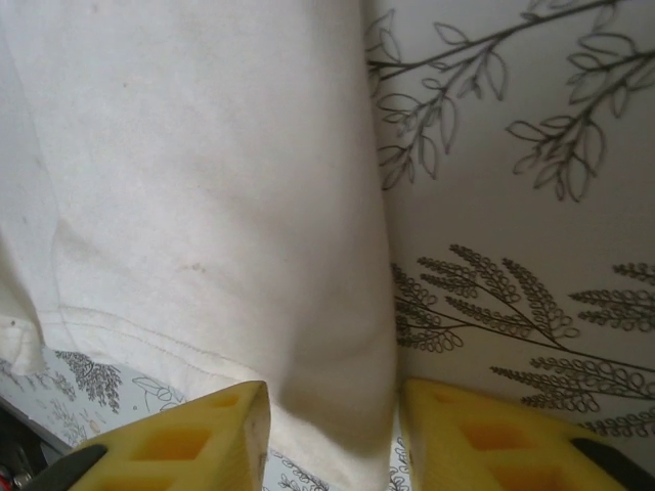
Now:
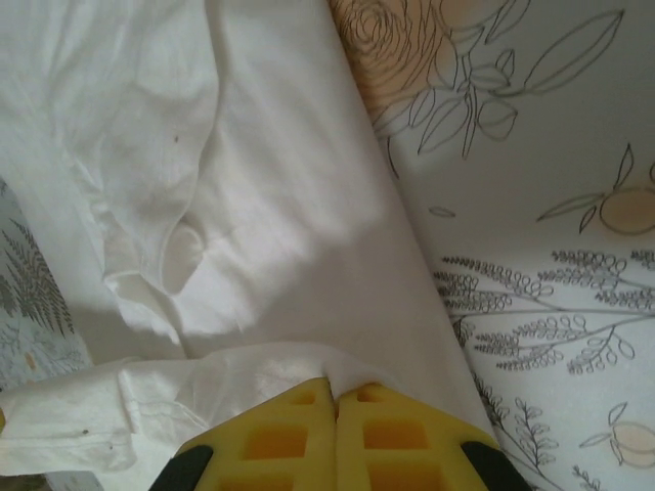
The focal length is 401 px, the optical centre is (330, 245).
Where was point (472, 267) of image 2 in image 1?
moved
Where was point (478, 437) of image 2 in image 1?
on the gripper
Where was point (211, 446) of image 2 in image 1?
on the gripper
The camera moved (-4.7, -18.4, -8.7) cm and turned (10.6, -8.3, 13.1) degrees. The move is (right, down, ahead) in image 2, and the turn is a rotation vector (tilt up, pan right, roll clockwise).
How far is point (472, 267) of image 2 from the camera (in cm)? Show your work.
In image 1: it moved, so can't triangulate
Depth ≈ 11.1 cm
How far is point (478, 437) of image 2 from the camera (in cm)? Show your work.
In image 1: it moves with the camera, so can't triangulate
Depth ≈ 6.4 cm
